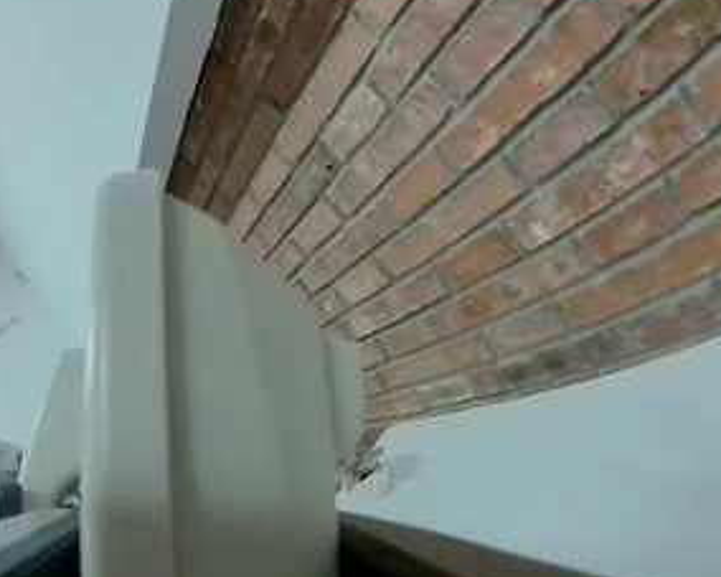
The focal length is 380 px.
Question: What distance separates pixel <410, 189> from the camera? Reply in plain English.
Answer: Somewhere near 20.5 inches.

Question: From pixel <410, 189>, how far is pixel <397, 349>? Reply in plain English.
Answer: They're about 10.9 inches apart.

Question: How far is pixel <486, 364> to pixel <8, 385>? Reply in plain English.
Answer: They're about 92.8 inches apart.

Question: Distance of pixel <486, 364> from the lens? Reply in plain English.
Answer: Somewhere near 23.4 inches.

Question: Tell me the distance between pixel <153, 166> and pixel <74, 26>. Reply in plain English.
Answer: roughly 10.6 inches

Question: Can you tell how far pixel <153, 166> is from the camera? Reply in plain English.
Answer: It's roughly 23.4 inches from the lens.

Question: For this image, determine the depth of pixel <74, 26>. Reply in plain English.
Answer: Close to 16.5 inches.

